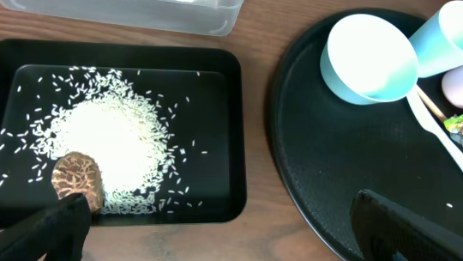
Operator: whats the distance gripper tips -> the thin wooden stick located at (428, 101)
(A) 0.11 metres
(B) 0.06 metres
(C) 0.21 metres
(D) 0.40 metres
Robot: D
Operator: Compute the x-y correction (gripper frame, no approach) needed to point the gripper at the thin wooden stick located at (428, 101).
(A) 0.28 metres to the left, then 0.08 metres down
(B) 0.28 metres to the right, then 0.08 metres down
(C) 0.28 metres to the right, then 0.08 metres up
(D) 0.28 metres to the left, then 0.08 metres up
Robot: B
